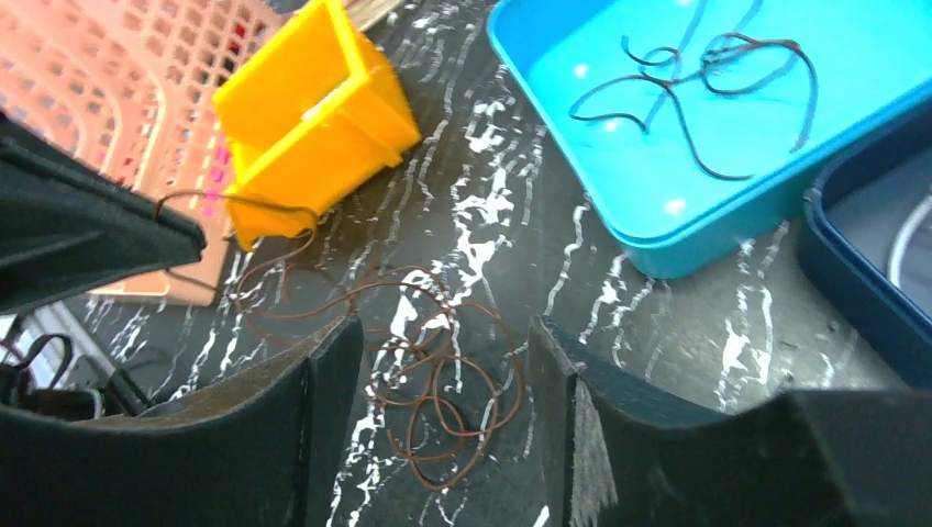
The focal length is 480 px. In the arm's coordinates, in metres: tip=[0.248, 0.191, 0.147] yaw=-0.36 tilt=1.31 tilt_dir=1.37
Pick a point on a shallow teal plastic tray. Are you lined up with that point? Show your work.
Shallow teal plastic tray: at (703, 224)
Where the gripper would land, going straight down: (577, 380)
Gap right in the image ≈ 0.078 m
Gap up in the image ≈ 0.049 m
Image right, in the arm's axes = (cos(yaw), sin(yaw)) = (cos(-0.36), sin(-0.36)) = (0.936, -0.352)
Image up, in the arm's axes = (-sin(yaw), cos(yaw)) = (0.352, 0.936)
Move = gap right × image right + gap up × image up = 0.078 × (0.936, -0.352) + 0.049 × (0.352, 0.936) = (0.090, 0.018) m
Goal = tip + move = (0.248, 0.191) + (0.090, 0.018) = (0.338, 0.209) m
Length of the move = √(0.090² + 0.018²) = 0.092 m
Lined up (within 0.02 m)? 0.092 ≥ 0.02, so no
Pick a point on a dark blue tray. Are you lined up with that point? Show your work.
Dark blue tray: at (868, 189)
Where the gripper would land, going straight down: (577, 380)
Gap right in the image ≈ 0.144 m
Gap up in the image ≈ 0.070 m
Image right, in the arm's axes = (cos(yaw), sin(yaw)) = (cos(-0.36), sin(-0.36)) = (0.936, -0.352)
Image up, in the arm's axes = (-sin(yaw), cos(yaw)) = (0.352, 0.936)
Move = gap right × image right + gap up × image up = 0.144 × (0.936, -0.352) + 0.070 × (0.352, 0.936) = (0.159, 0.015) m
Goal = tip + move = (0.248, 0.191) + (0.159, 0.015) = (0.407, 0.206) m
Length of the move = √(0.159² + 0.015²) = 0.160 m
Lined up (within 0.02 m)? 0.160 ≥ 0.02, so no
